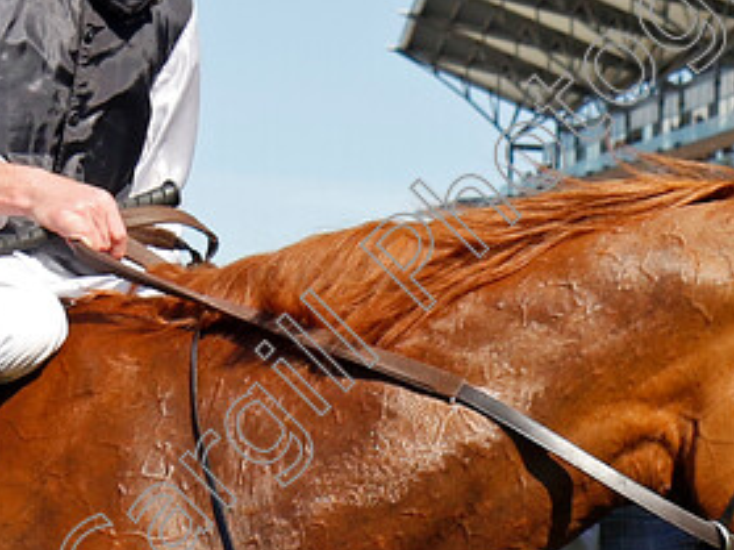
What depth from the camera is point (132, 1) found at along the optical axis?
310cm

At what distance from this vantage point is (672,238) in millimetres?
2472

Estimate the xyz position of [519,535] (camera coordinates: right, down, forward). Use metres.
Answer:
(0.19, 0.32, 2.44)

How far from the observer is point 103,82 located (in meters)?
3.07

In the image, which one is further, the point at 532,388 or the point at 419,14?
the point at 419,14

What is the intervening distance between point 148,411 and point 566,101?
1400 mm

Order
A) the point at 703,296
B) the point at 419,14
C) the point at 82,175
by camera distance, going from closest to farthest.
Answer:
1. the point at 703,296
2. the point at 82,175
3. the point at 419,14

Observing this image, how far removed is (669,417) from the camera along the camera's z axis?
2.45m

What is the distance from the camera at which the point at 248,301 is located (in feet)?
8.58

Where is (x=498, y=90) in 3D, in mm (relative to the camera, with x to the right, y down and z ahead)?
(2544, -3625, 38864)

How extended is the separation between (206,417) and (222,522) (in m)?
0.14

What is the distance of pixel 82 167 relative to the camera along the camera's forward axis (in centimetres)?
309

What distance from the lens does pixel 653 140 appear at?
42170 mm

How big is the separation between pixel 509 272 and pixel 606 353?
0.18 meters

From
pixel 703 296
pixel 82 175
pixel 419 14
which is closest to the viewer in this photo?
pixel 703 296

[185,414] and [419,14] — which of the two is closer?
[185,414]

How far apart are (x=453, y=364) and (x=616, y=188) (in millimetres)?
330

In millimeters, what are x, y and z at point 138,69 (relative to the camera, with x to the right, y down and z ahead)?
(-371, -334, 3132)

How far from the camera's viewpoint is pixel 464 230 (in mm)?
2619

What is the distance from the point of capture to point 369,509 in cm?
244

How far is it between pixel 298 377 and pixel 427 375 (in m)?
0.18

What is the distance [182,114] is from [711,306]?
3.78 feet
